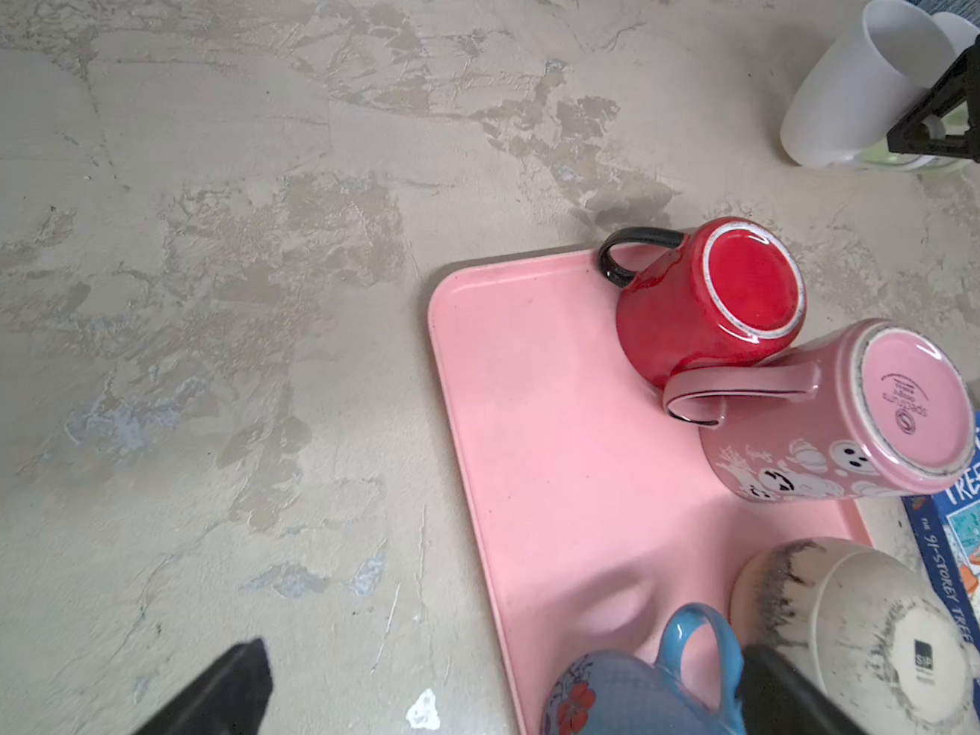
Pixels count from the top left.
### How wide is the white mug @ [887, 80] where the fingers would close on it?
0.072 metres

### Work out which of the handle @ [668, 238] and the white mug @ [887, 80] is closer to the camera.
The handle

